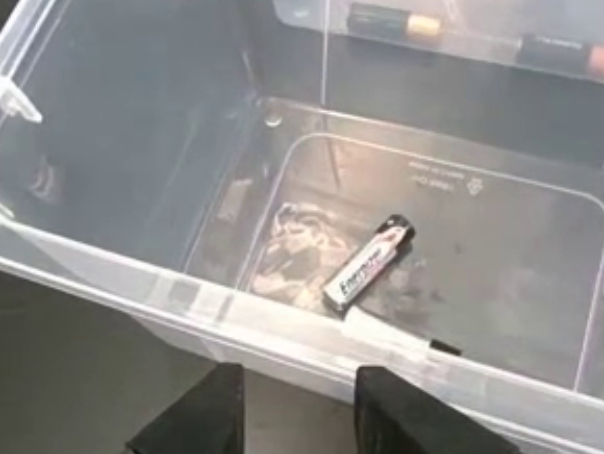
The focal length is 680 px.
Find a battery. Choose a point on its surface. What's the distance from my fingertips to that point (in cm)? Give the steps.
Where the fingertips would meet: at (302, 402), depth ~ 11.0 cm
Battery: at (384, 248), depth ~ 32.2 cm
Ahead = object depth - fingertip depth = 32.2 - 11.0 = 21.2 cm
Right of the fingertips ~ 5.9 cm
Down from the fingertips ~ -3.6 cm
Total distance = sqrt(ahead**2 + right**2 + down**2) = sqrt(21.2**2 + 5.9**2 + (-3.6)**2) = 22.3 cm
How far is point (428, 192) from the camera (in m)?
0.344
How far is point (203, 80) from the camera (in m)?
0.324
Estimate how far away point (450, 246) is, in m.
0.330
